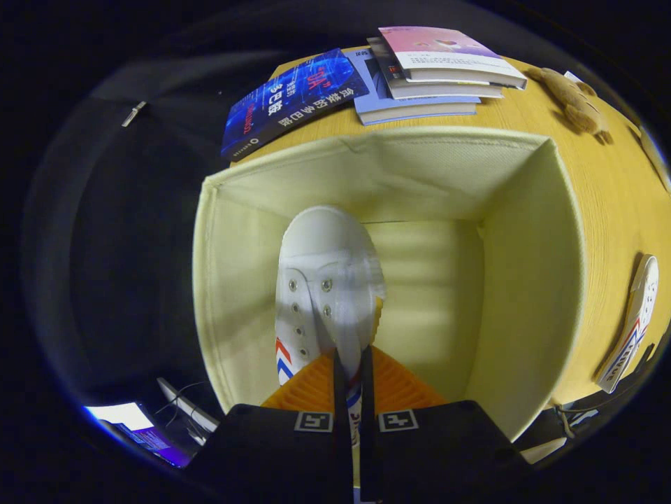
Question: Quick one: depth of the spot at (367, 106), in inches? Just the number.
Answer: 9.7

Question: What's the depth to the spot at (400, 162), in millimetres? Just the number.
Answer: 110

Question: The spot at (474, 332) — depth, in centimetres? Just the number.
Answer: 20.2

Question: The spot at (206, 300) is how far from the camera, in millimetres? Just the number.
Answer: 128

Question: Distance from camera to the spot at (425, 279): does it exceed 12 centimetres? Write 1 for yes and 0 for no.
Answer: 1

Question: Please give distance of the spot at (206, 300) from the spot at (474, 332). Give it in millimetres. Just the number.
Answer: 254

